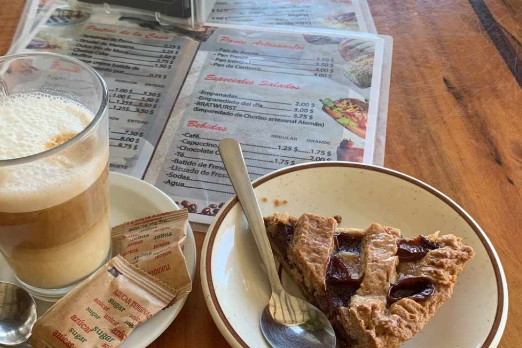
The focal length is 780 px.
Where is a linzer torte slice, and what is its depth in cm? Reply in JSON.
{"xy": [368, 277], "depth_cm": 39.1}
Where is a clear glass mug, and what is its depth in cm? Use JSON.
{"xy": [38, 178], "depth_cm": 36.0}
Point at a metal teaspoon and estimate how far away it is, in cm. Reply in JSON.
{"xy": [282, 307], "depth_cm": 39.3}
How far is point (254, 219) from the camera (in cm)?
41.6
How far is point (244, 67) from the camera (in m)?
0.58
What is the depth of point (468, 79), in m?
0.55
